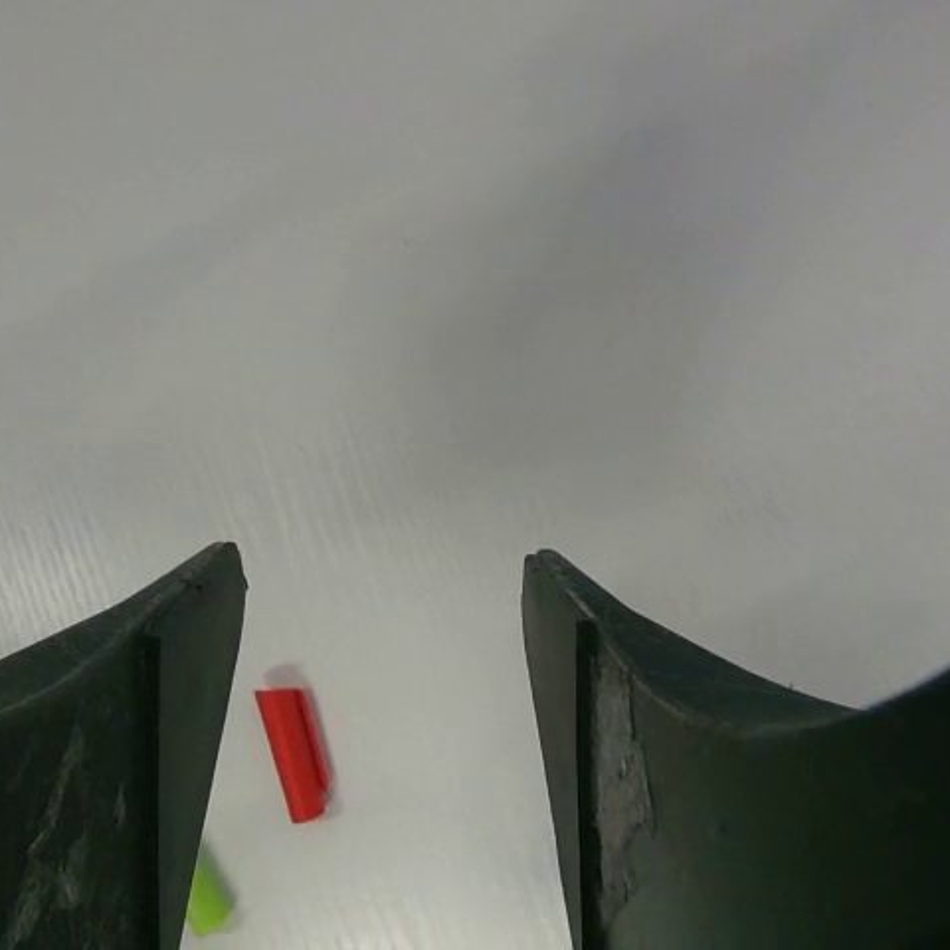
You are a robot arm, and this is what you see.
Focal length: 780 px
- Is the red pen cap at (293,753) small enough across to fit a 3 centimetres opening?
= Yes
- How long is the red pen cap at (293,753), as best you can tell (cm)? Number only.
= 4.0
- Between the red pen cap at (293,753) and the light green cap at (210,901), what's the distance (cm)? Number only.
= 5.2
